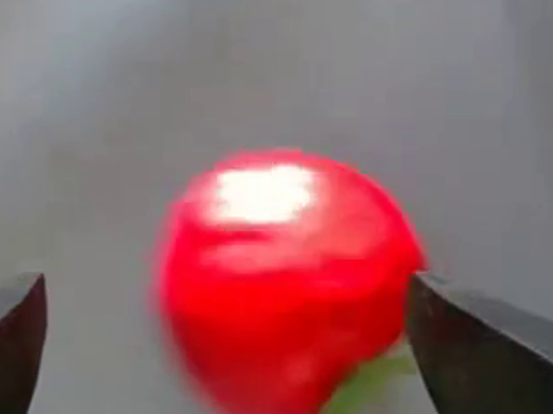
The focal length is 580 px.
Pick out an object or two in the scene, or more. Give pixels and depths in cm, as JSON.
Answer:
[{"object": "strawberry", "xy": [281, 308], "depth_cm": 12.7}]

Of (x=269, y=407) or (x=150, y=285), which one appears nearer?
(x=269, y=407)

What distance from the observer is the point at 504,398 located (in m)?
0.086

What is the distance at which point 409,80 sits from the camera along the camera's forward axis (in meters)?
0.183

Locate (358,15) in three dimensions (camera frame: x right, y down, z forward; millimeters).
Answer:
(25, -60, 188)

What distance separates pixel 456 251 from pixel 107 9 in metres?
0.147

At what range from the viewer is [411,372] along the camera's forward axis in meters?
0.177

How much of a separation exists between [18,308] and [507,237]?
0.446 ft

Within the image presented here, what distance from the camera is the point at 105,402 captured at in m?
0.198

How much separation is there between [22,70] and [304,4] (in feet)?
0.369

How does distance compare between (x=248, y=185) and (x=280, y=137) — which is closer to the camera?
(x=248, y=185)

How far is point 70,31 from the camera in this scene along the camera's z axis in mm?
214

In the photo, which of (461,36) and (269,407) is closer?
(269,407)

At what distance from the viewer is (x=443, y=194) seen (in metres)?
0.178

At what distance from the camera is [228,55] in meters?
0.197

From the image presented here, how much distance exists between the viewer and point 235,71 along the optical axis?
0.644 feet

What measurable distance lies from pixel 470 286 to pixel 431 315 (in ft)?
0.254

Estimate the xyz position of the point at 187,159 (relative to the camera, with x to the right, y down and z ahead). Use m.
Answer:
(-0.031, -0.017, 0.198)
